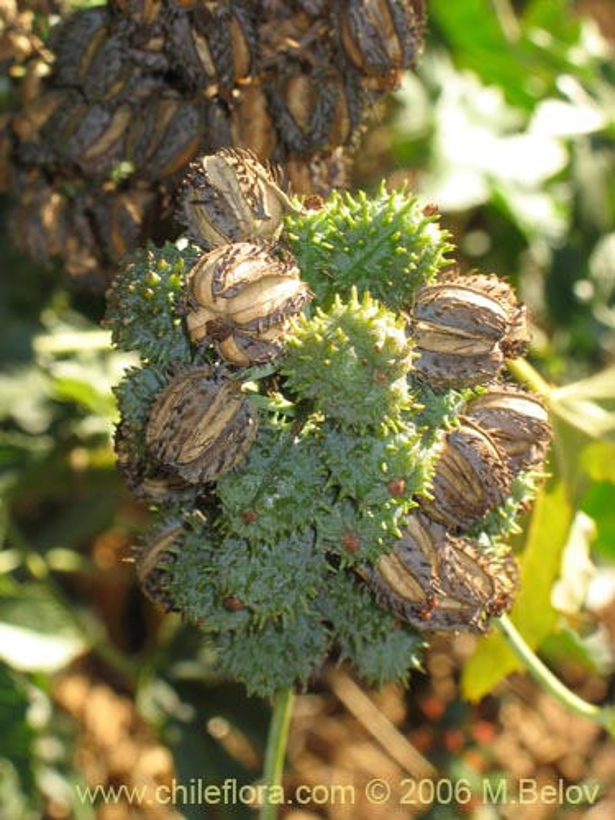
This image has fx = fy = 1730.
Input: I'm about to grab the seed cluster at pixel [323, 425]. How wide is it? Give it in millimetres. Return JSON.
Output: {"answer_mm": 67}
Input: Looking at this photo, what's the depth of the spiny seed capsule at pixel [441, 579]? Give it in millimetres. Return JSON.
Output: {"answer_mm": 284}
Input: The length of the spiny seed capsule at pixel [441, 579] is what? Give it in millimetres. Return JSON.
Output: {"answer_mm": 25}
